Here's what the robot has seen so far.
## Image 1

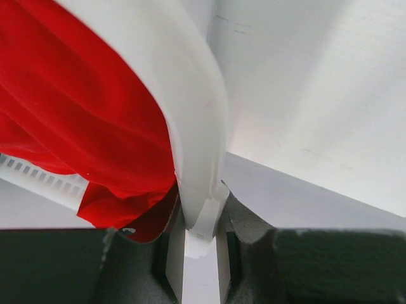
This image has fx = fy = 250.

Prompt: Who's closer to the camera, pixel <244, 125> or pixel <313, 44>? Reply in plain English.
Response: Should be pixel <313, 44>.

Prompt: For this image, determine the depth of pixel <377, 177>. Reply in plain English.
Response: Somewhere near 207 millimetres.

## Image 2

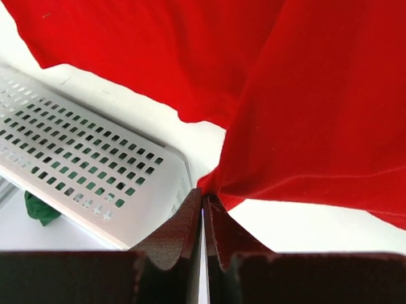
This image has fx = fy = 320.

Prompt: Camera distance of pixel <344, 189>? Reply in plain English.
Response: Pixel <344, 189> sits about 189 millimetres away.

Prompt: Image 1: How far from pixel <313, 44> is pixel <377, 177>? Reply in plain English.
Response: Close to 136 millimetres.

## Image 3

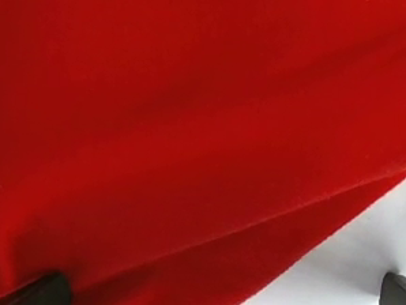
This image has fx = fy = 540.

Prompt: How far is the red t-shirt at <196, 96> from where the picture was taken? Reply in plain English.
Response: Its depth is about 104 millimetres.

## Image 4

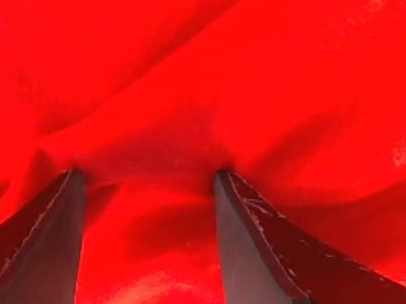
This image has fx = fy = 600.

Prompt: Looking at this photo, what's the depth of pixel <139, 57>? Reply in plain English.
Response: Pixel <139, 57> sits about 126 millimetres away.

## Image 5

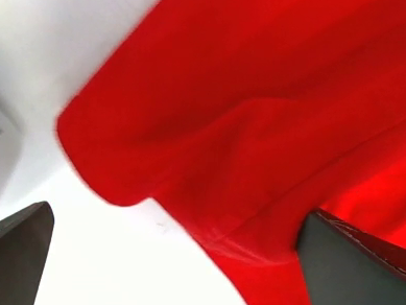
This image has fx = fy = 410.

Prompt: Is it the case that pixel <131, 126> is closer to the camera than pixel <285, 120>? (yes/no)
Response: no

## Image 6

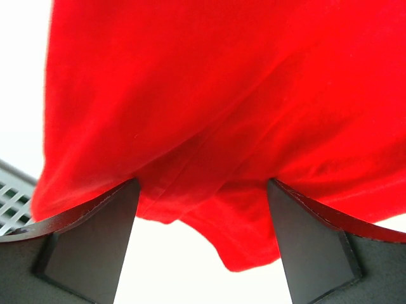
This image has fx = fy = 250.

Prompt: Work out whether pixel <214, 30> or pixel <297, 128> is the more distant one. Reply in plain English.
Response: Farther: pixel <297, 128>

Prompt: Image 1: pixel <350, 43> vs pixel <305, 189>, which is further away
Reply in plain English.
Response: I'd go with pixel <305, 189>.

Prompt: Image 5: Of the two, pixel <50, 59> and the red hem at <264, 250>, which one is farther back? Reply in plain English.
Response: The more distant is pixel <50, 59>.

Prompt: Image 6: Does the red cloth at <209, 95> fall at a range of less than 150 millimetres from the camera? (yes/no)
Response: yes

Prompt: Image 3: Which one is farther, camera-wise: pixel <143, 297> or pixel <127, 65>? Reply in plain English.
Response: Pixel <143, 297>, it's more distant.

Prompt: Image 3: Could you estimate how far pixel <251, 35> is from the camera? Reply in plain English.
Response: Its depth is about 95 millimetres.

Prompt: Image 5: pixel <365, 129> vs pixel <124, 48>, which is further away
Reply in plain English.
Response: It would be pixel <124, 48>.

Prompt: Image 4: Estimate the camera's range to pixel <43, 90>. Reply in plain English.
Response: Its depth is about 136 millimetres.

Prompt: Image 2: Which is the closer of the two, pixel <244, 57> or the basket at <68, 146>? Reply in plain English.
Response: Should be pixel <244, 57>.

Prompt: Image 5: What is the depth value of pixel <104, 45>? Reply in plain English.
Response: I'd estimate 177 millimetres.

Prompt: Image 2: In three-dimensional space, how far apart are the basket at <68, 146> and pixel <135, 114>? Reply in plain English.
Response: About 70 millimetres, straight-line.

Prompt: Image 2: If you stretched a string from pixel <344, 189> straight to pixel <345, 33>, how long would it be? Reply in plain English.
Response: I get 98 millimetres.

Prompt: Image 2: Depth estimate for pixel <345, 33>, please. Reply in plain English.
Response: 127 millimetres from the camera.

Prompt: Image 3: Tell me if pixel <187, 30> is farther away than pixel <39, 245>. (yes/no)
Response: no

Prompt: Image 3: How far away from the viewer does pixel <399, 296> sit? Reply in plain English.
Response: Looks like 128 millimetres.

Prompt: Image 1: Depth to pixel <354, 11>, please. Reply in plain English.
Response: It's roughly 116 millimetres from the lens.

